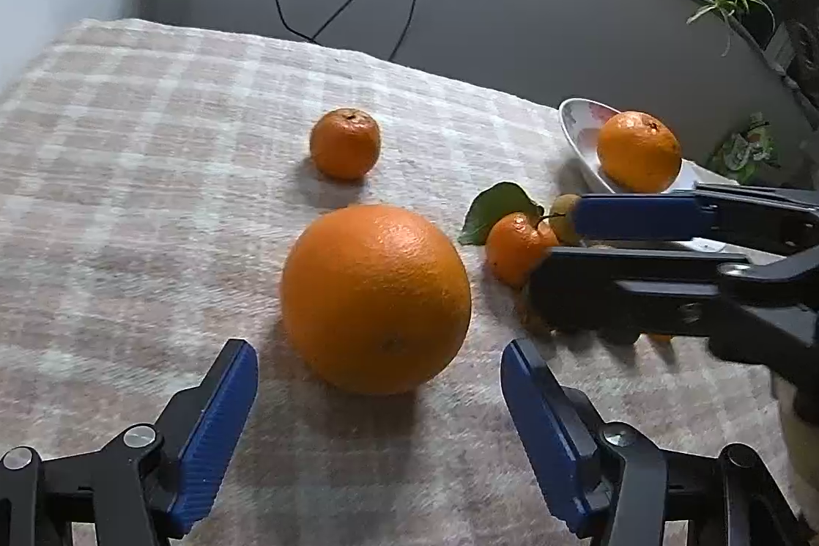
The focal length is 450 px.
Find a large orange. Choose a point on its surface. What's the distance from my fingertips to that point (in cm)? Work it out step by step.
Where the fingertips would meet: at (379, 345), depth ≈ 13.1 cm
Large orange: at (373, 292), depth ≈ 12.5 cm
Forward = object depth - fingertip depth = 12.5 - 13.1 = -0.6 cm
Right of the fingertips ≈ -0.2 cm
Down from the fingertips ≈ -1.7 cm
Straight-line distance = √(forward² + right² + down²) = √((-0.6)² + (-0.2)² + (-1.7)²) = 1.8 cm
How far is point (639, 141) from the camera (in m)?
0.303
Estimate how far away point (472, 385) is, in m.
0.176
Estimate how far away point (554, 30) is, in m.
0.638
